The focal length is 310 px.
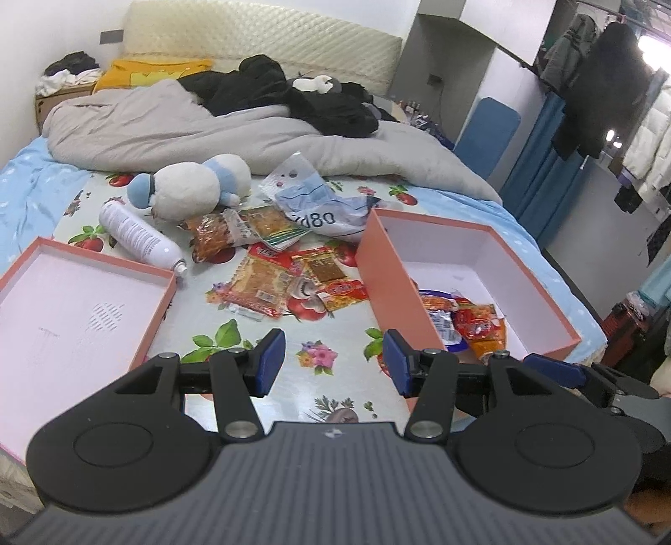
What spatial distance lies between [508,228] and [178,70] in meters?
1.786

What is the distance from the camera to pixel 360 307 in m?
0.531

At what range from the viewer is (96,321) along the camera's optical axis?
35.2 centimetres

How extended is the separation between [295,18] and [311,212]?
1.686 meters

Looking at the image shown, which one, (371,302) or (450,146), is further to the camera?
(450,146)

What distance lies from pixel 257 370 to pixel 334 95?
4.194ft

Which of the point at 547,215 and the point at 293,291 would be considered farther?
the point at 547,215

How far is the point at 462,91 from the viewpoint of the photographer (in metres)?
1.827

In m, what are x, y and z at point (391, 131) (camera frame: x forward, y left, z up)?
(1.175, -0.231, 0.535)

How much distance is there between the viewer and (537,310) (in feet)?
1.681

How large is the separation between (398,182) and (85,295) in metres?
0.901

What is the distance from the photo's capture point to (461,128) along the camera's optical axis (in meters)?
1.913

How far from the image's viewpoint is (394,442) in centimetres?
5.6

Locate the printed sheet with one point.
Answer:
(318,390)

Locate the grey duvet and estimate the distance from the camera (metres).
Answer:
[201,130], 0.725 metres

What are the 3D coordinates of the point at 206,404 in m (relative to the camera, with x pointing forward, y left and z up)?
(0.327, 0.154, -0.168)

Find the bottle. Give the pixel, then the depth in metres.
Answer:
[139, 239], 0.435 metres

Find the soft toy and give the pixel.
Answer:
(188, 193)

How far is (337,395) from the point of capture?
389mm

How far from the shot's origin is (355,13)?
1604mm
